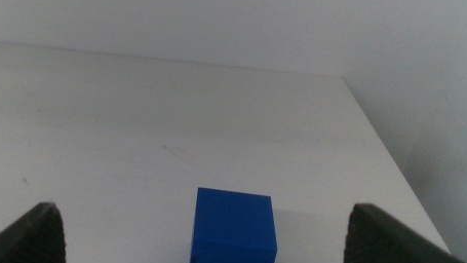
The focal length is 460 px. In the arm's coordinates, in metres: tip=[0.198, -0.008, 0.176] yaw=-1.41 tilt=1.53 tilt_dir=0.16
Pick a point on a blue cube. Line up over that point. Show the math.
Blue cube: at (234, 239)
Going straight down, the gripper lands: below the image
Gap right in the image ≈ 0.029 m
Gap up in the image ≈ 0.121 m
Image right, in the arm's axes = (cos(yaw), sin(yaw)) = (cos(-1.41), sin(-1.41)) = (0.160, -0.987)
Image up, in the arm's axes = (-sin(yaw), cos(yaw)) = (0.987, 0.160)
Move = gap right · image right + gap up · image up = 0.029 · (0.160, -0.987) + 0.121 · (0.987, 0.160) = (0.124, -0.009) m
New position = tip + move = (0.198, -0.008) + (0.124, -0.009) = (0.322, -0.017) m
Length of the move = √(0.124² + (-0.009)²) = 0.124 m
Lined up already (within 0.02 m)? 0.124 ≥ 0.02, so no
